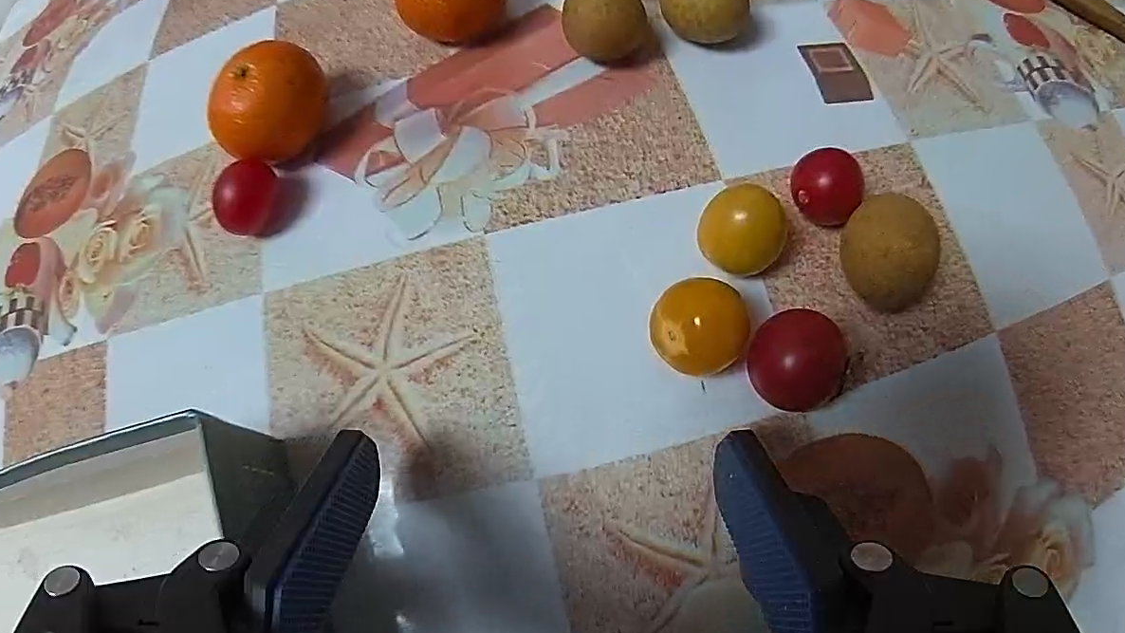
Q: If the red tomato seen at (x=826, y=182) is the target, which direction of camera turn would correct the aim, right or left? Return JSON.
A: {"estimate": "right"}
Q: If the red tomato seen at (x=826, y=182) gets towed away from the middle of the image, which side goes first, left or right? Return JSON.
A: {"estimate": "right"}
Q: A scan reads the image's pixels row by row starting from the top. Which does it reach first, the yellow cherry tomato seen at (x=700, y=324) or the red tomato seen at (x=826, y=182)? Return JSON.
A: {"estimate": "the red tomato"}
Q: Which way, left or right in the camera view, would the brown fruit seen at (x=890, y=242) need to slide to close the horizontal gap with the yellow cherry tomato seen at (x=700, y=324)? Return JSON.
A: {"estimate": "left"}
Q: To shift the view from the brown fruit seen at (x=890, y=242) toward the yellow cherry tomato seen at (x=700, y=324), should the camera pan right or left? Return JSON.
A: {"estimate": "left"}
